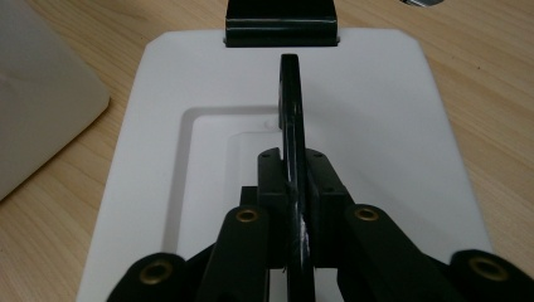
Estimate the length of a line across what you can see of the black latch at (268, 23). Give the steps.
True span ≈ 7.5 cm
Edge pixels: (226, 23), (336, 23)
Apparent span = 336 - 226 = 110 px
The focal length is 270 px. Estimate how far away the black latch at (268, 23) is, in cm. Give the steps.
Distance from the camera = focal length · true span / apparent span = 270 · 7.5 / 110 = 18.4 cm
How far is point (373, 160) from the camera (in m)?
0.17
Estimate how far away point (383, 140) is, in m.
0.17
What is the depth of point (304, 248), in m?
0.08
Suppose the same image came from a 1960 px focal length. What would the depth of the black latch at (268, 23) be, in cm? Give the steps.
Distance from the camera = focal length · true span / apparent span = 1960 · 7.5 / 110 = 133.6 cm
